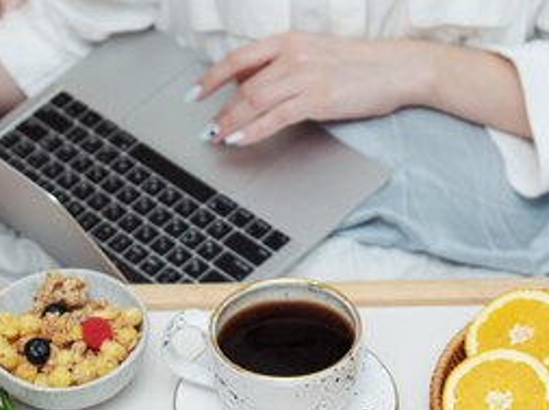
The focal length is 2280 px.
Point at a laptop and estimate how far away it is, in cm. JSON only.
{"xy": [144, 170], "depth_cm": 166.6}
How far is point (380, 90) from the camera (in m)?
1.630
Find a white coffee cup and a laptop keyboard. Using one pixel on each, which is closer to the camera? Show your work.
White coffee cup: pixel (276, 356), depth ≈ 136.4 cm
Laptop keyboard: pixel (137, 198), depth ≈ 164.8 cm
Compare the depths: 136.4 < 164.8
Answer: white coffee cup
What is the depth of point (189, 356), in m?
1.394
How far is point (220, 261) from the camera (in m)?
1.588
